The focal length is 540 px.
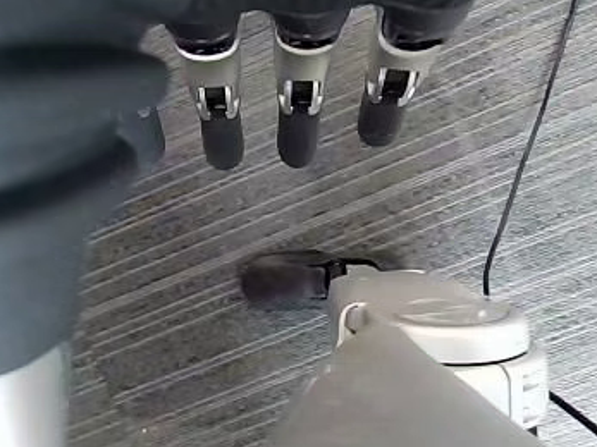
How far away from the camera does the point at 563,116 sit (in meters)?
0.606

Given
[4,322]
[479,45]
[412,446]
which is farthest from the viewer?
[479,45]

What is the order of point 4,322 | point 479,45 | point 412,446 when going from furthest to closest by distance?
point 479,45 > point 412,446 > point 4,322

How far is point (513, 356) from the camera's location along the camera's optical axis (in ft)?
1.104

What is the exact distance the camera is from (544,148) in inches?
23.91

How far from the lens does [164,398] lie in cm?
62.9

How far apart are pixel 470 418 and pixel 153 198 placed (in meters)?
0.480

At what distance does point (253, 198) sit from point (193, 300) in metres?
0.138

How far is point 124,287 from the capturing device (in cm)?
62.1

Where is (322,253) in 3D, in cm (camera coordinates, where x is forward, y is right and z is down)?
(61.1, 2.6, 3.5)

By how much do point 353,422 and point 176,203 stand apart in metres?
0.444

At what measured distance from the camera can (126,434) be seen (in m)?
0.631

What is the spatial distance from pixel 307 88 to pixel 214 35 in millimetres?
64

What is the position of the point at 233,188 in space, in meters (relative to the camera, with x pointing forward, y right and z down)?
(0.615, -0.075, -0.039)

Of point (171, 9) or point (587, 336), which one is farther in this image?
point (587, 336)

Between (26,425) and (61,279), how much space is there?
21 mm

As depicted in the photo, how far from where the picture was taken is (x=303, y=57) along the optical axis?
17.3 centimetres

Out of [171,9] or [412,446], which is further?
[412,446]

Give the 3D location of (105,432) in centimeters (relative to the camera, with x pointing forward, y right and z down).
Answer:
(63.2, -23.4, 25.5)

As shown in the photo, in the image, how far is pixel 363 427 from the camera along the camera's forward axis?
210mm

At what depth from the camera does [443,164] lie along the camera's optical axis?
60.7 centimetres

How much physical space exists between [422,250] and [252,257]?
0.190 meters
